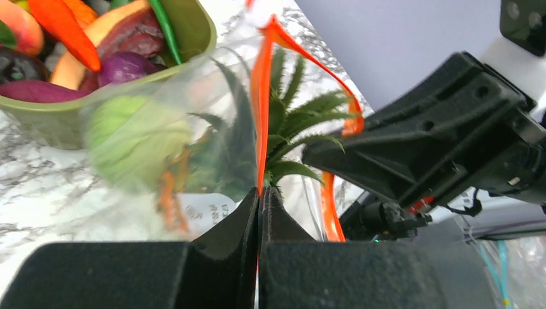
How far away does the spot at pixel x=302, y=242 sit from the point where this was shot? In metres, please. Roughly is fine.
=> 0.03 metres or so.
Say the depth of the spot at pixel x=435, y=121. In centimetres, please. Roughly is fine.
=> Somewhere near 17 centimetres.
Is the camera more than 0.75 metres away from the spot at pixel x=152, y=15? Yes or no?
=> No.
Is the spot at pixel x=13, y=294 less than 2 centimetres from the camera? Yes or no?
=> No.
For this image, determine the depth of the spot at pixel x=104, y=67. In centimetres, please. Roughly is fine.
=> Maybe 34 centimetres.
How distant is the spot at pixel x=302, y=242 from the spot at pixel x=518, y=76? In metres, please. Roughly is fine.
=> They're about 0.20 metres apart.
